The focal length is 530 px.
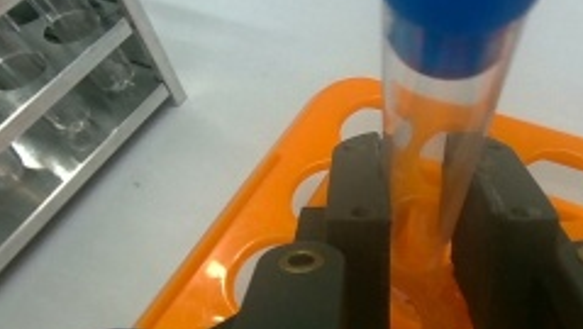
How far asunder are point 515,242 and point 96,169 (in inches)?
6.32

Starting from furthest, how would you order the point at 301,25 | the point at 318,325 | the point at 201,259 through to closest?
the point at 301,25 > the point at 201,259 > the point at 318,325

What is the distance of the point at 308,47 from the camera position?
22.8 centimetres

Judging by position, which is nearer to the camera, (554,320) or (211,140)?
(554,320)

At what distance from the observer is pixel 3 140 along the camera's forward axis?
168 millimetres

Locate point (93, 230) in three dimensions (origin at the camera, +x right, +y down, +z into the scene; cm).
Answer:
(-6.5, 2.2, 18.9)

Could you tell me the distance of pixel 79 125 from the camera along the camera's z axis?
0.196 metres

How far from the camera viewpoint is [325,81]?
213 mm

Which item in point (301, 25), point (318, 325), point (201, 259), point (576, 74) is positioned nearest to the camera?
point (318, 325)

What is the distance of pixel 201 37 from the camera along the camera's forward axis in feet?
0.805

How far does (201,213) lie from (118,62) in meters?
0.063

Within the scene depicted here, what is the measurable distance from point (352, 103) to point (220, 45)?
120 millimetres

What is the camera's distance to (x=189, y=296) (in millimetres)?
109

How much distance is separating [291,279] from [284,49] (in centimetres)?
17.2

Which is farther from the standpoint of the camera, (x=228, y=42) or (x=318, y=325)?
(x=228, y=42)

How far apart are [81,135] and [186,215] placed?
0.047 m

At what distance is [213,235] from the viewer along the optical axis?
11.8cm

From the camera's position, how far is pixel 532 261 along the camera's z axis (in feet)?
0.234

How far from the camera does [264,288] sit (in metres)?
0.068

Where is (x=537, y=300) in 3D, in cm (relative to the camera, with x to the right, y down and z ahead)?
(3.6, 2.0, 7.2)

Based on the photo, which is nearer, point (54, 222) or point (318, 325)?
point (318, 325)

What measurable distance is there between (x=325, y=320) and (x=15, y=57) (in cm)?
14.9

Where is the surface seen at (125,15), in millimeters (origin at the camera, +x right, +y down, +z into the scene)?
(-54, -49, 190)
